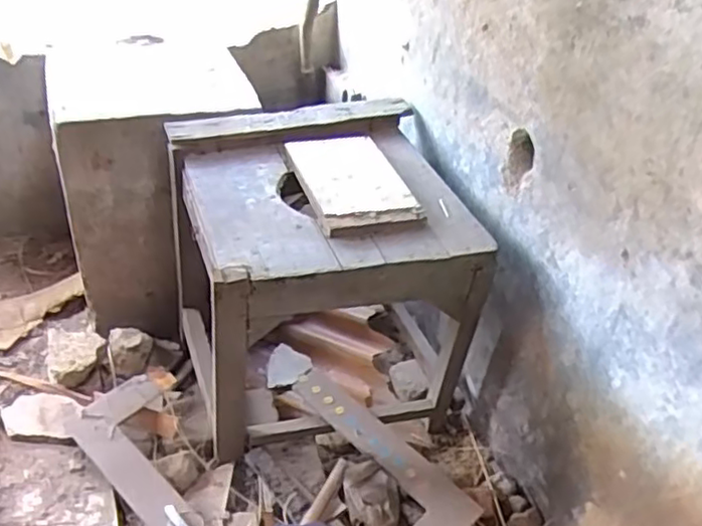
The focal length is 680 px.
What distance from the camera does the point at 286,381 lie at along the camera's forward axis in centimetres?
128.9

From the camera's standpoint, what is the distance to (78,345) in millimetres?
1230

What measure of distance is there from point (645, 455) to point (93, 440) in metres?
0.826

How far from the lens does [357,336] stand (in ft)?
4.468

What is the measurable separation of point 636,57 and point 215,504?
870mm

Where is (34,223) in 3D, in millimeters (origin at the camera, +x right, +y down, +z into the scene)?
(-692, -86, 1462)

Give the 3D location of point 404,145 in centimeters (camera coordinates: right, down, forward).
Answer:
(9.3, -20.5, 119.3)

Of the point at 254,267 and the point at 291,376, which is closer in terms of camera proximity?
the point at 254,267

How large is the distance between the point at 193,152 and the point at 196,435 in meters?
0.482

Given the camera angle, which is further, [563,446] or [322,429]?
[322,429]

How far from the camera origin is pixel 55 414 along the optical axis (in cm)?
114.1

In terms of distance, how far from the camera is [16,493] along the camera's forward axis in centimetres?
104.9

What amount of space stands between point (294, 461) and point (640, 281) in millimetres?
623

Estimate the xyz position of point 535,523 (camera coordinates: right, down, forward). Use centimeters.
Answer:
(29.2, 41.3, 108.3)

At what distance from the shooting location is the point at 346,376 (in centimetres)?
135.6

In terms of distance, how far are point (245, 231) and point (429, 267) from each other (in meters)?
0.267

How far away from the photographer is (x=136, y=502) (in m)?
1.027

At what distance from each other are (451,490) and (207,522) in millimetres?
388

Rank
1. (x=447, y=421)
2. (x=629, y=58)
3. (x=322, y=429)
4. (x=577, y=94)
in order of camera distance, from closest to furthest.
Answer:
(x=629, y=58)
(x=577, y=94)
(x=322, y=429)
(x=447, y=421)

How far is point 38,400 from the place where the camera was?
117.6cm

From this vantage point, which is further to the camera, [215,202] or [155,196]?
[155,196]

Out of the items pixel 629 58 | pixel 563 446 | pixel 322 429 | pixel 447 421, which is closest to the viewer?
pixel 629 58

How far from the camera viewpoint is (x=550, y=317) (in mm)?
1001
